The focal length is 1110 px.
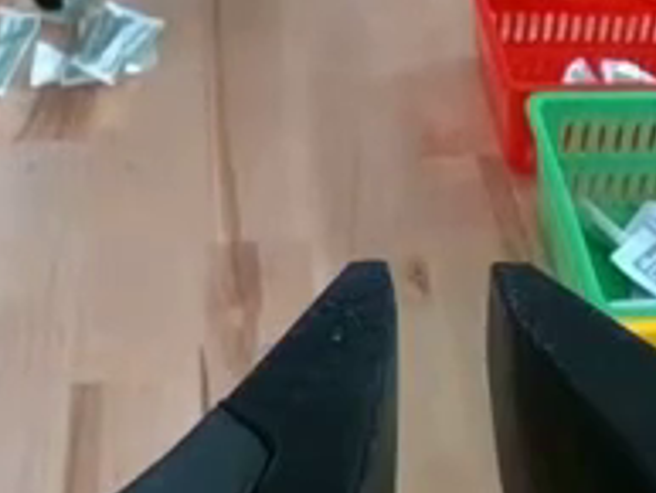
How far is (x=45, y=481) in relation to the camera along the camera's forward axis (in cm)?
36.2

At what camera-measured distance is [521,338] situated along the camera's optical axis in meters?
0.09

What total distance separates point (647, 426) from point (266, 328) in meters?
0.34

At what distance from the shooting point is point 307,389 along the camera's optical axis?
7.8cm

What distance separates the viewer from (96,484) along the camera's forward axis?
0.36 meters

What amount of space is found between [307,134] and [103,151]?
0.09 m

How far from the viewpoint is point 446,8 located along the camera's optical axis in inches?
22.16

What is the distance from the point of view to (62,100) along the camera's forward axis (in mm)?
494

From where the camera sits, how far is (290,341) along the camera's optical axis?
0.286 ft

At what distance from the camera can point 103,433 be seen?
0.38m

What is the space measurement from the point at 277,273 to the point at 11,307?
0.10 metres

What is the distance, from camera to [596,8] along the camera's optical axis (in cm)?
52.4

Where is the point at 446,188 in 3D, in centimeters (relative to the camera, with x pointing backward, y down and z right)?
(-46.9, -2.5, 5.1)

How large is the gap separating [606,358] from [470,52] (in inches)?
18.51

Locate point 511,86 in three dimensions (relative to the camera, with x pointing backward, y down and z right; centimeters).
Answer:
(-45.2, -6.6, 7.6)

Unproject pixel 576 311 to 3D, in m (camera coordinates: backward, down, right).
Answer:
(-0.093, 0.005, 0.021)
